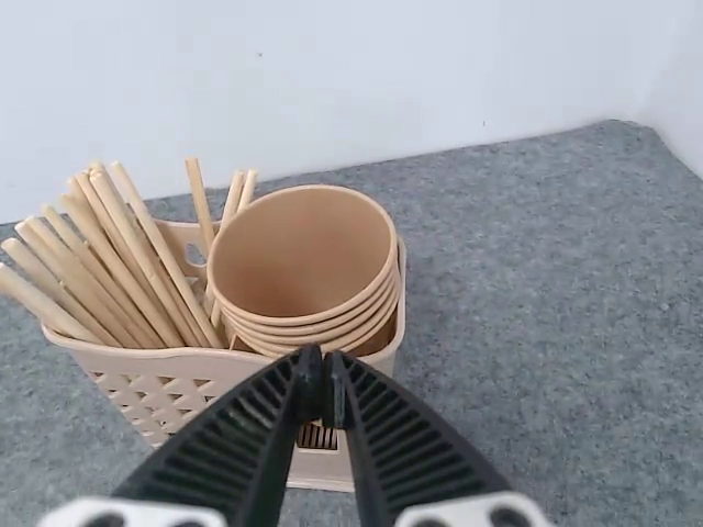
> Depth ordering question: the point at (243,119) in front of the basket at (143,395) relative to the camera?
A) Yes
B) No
B) No
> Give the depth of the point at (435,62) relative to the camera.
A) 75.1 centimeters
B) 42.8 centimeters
B) 42.8 centimeters
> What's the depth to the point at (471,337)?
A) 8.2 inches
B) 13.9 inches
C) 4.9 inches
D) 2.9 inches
B) 13.9 inches
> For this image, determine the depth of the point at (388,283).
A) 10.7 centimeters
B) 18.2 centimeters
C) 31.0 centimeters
B) 18.2 centimeters
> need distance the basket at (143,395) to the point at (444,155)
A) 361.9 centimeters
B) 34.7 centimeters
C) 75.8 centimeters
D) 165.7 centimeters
B) 34.7 centimeters
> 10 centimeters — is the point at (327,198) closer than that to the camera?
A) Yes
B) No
B) No
